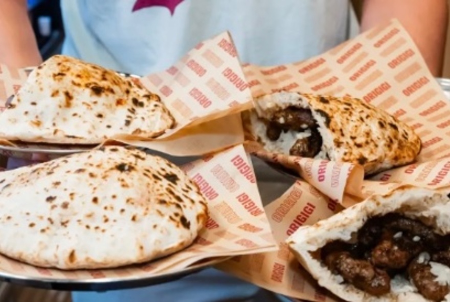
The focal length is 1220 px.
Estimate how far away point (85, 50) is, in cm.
155.4
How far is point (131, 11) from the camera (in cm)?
150.1
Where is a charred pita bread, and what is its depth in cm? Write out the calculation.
Pixel: (332, 130)
Edge pixels: (249, 114), (420, 147)
Size in the image = √((420 - 249)² + (147 - 114)²) = 174 px
Actual size ≈ 18.5 cm
Depth = focal length × actual size / size in the image = 1220 × 18.5 / 174 = 129.7 cm
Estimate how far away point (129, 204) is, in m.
1.067
